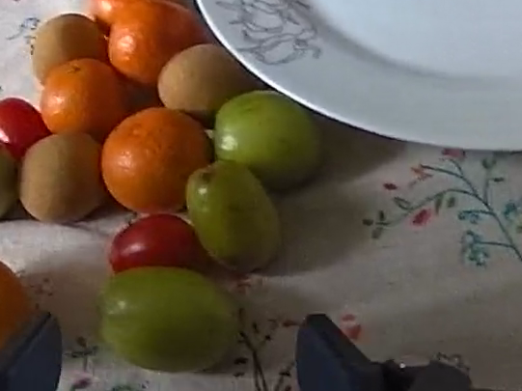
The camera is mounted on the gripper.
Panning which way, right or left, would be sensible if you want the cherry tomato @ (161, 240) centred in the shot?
left
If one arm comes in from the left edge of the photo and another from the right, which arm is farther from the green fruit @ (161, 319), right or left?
right
